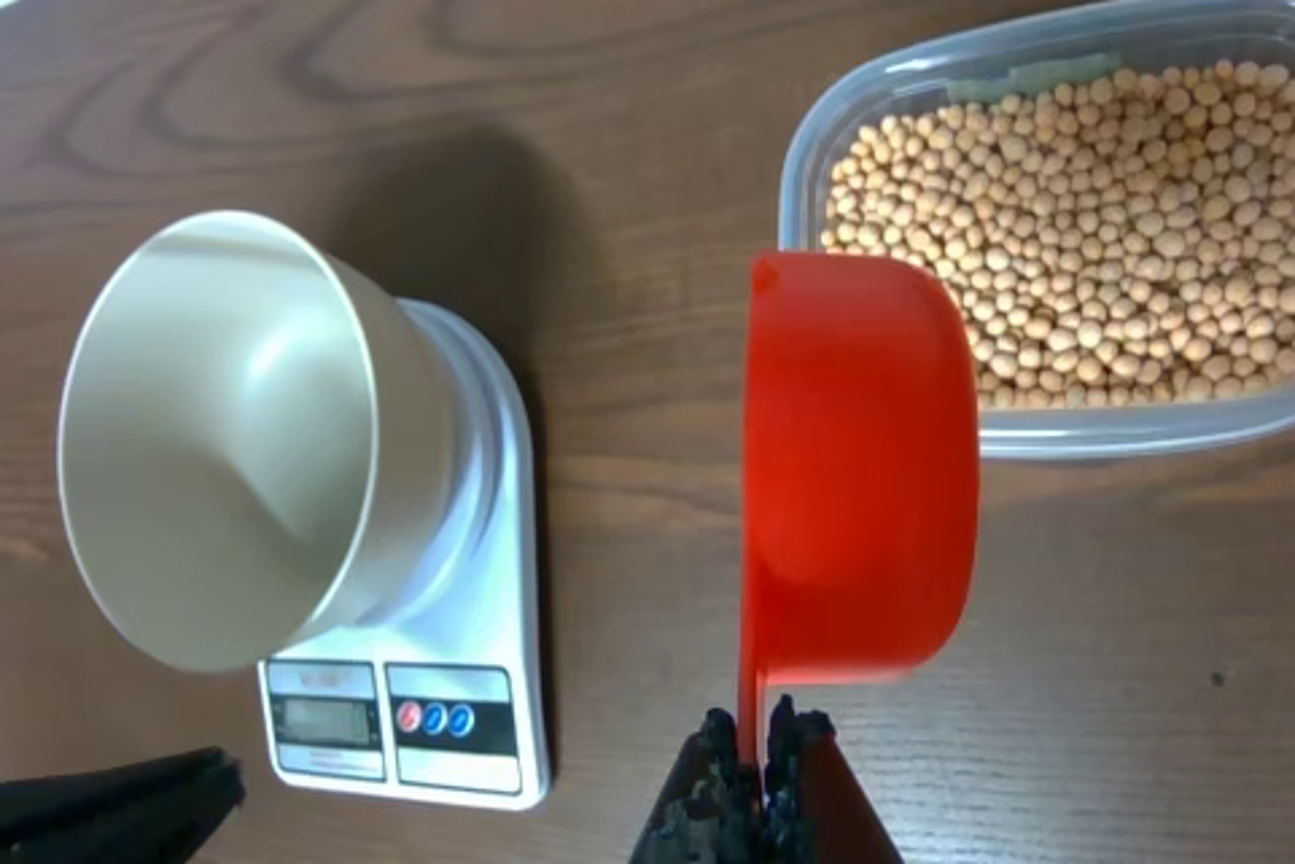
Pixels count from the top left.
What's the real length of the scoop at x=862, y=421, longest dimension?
5.2 centimetres, roughly.
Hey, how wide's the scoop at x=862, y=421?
Close to 2.7 centimetres.
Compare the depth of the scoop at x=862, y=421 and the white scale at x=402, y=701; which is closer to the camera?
The nearer one is the scoop.
